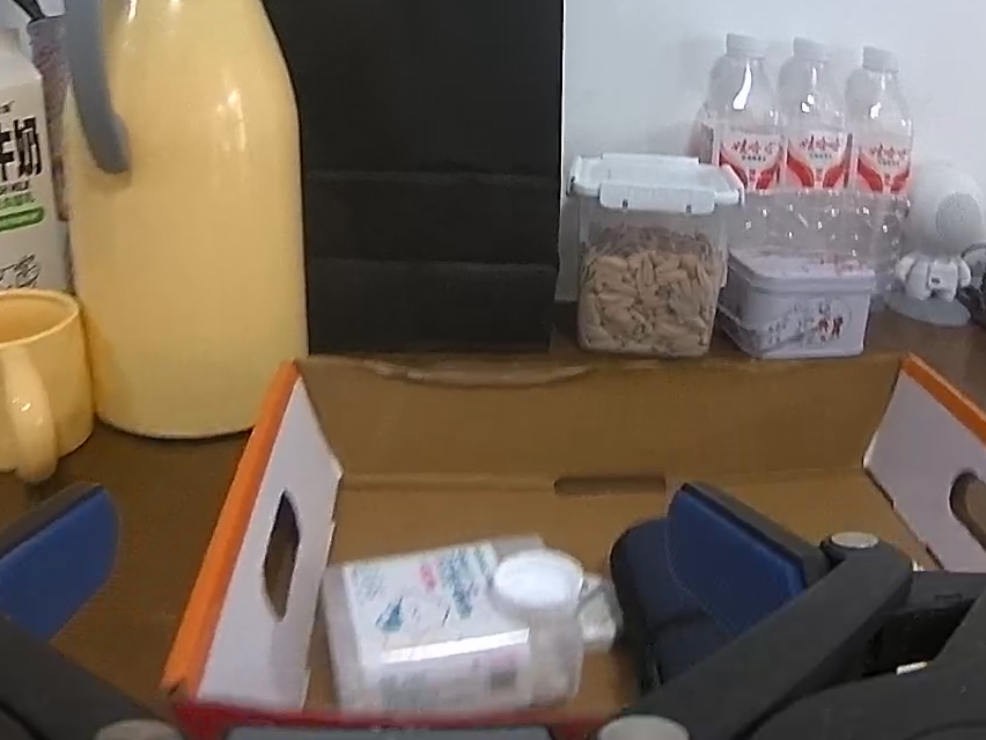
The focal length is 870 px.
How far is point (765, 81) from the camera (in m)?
0.646
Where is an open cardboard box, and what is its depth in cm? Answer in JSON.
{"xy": [603, 425], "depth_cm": 42.1}
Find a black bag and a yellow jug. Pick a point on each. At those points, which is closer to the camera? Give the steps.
Black bag: pixel (418, 107), depth ≈ 57.3 cm
Yellow jug: pixel (181, 199), depth ≈ 44.5 cm
Comparison: 44.5 < 57.3
Answer: yellow jug
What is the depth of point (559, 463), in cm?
42.9
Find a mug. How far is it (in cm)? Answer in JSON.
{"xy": [9, 379], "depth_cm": 40.3}
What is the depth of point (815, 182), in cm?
63.2
